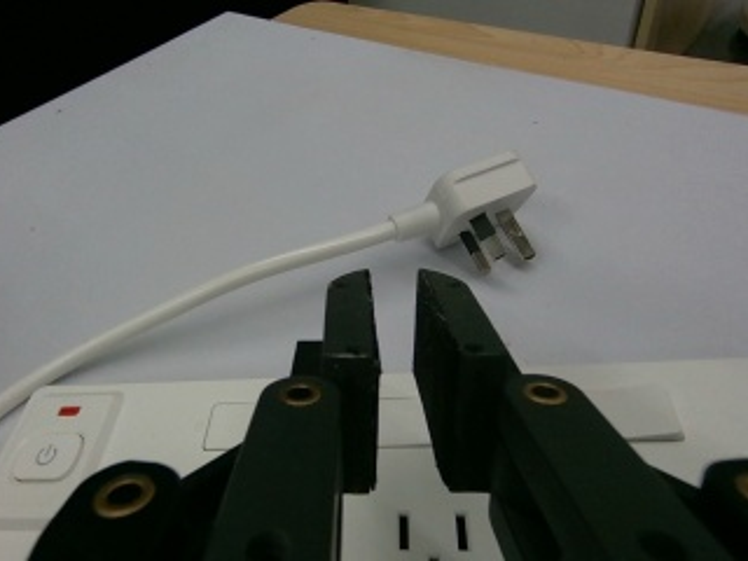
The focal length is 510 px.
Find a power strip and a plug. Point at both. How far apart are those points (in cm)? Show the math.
Power strip: pixel (693, 410), depth ≈ 12.0 cm
Plug: pixel (480, 192), depth ≈ 17.6 cm
Difference in the image plane ≈ 7.1 cm
Depth difference = 17.6 - 12.0 = 5.6 cm
Straight-line distance = √(difference in the image plane² + depth difference²) = √(7.1² + 5.6²) = 9.0 cm
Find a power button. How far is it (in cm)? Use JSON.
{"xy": [50, 449], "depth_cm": 13.7}
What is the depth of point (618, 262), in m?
0.186
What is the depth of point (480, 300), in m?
0.184
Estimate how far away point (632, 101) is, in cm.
25.4
